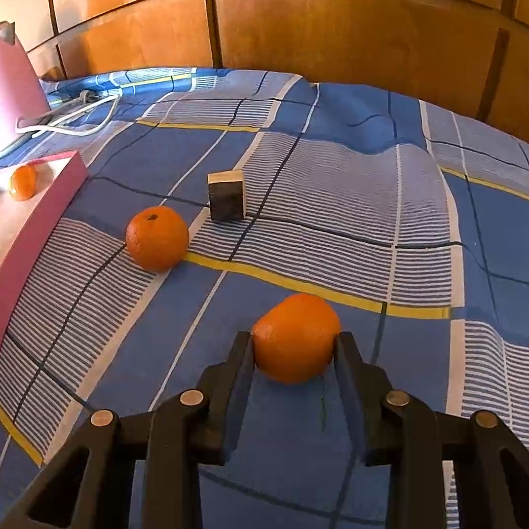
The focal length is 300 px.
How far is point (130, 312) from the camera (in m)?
0.156
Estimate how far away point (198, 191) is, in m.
0.228
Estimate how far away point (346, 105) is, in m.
0.303
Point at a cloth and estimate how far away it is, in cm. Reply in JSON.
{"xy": [522, 260], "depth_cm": 18.2}
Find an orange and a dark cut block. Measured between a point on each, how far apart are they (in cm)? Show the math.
Orange: at (295, 344), depth ~ 11.3 cm
Dark cut block: at (226, 201), depth ~ 18.6 cm
Difference in the image plane ~ 8.1 cm
Depth difference = 18.6 - 11.3 = 7.3 cm
Straight-line distance = sqrt(difference in the image plane**2 + depth difference**2) = sqrt(8.1**2 + 7.3**2) = 10.9 cm
